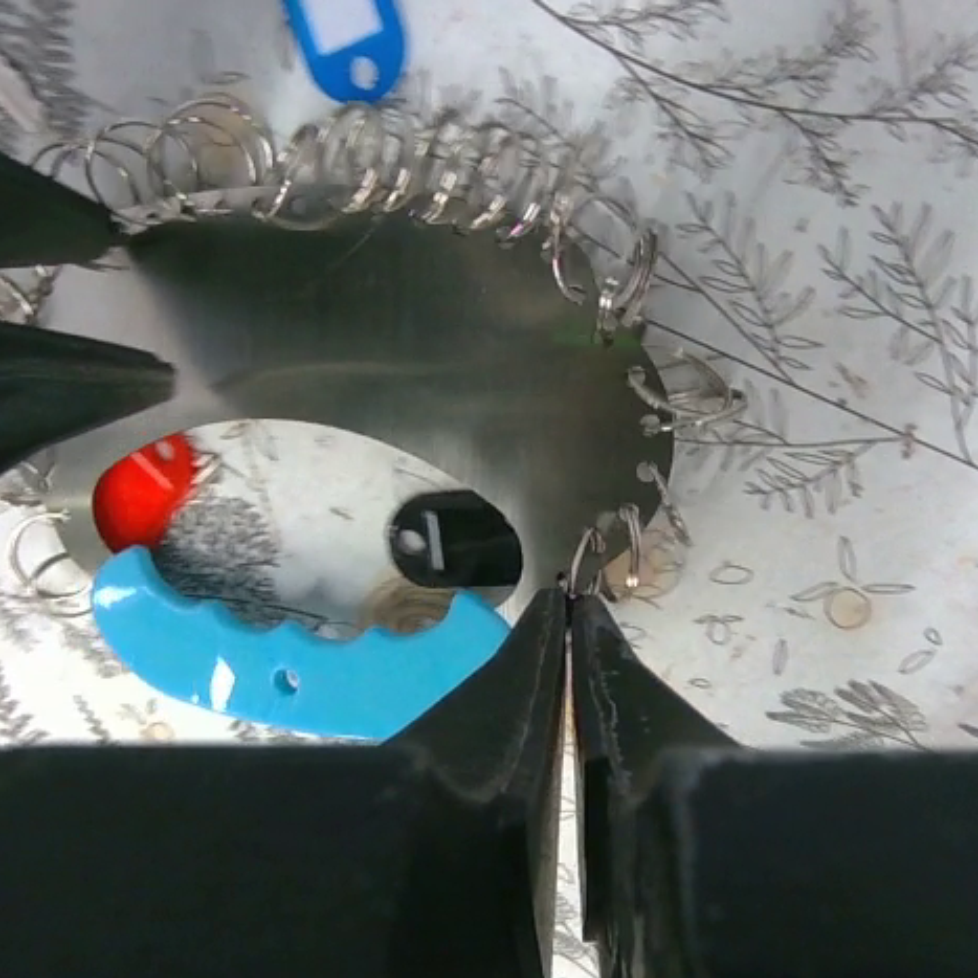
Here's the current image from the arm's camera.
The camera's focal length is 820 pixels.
Rotate the picture 90 degrees clockwise. Does the red-tagged key seen at x=143, y=491 end up below or above the blue handle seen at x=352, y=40?
Above
Which direction should the blue handle be nudged, right or left, to bring it sideways toward the red-tagged key seen at x=143, y=491 in the picture?
Left
Which of the blue handle or the red-tagged key seen at x=143, y=491 has the larger y coordinate if y increases downward in the image?
The red-tagged key
